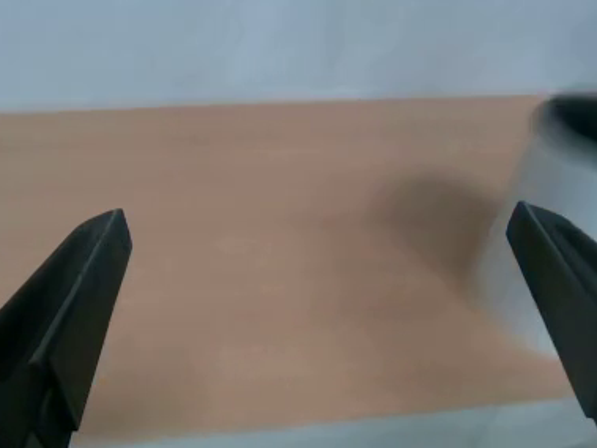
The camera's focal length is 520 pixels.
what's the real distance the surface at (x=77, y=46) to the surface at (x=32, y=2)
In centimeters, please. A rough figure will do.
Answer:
8 cm
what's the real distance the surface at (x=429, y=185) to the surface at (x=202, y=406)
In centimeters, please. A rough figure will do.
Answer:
40 cm
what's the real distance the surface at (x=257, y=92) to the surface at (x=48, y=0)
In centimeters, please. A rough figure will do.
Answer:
33 cm
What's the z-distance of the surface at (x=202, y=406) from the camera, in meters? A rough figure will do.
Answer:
0.42 m
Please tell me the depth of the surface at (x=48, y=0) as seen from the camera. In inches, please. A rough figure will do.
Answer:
28 in
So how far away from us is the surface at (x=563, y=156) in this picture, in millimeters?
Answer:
390 mm
